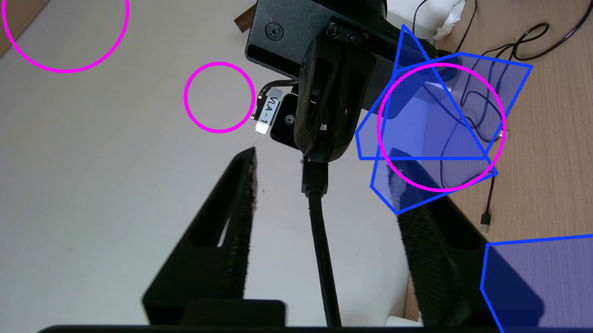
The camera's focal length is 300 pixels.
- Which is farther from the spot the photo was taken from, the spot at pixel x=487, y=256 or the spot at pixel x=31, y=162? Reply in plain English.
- The farther one is the spot at pixel x=31, y=162.
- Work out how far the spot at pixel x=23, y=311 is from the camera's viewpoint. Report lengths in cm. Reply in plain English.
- Its depth is about 44 centimeters.
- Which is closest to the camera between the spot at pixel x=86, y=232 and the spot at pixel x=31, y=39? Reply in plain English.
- I'd say the spot at pixel x=86, y=232.
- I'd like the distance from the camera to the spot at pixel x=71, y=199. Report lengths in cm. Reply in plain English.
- The spot at pixel x=71, y=199 sits about 50 centimeters away.
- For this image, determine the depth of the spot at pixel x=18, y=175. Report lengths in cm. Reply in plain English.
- It's 50 centimeters away.
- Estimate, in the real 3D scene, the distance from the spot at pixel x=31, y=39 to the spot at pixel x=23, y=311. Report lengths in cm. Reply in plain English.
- They're about 49 centimeters apart.
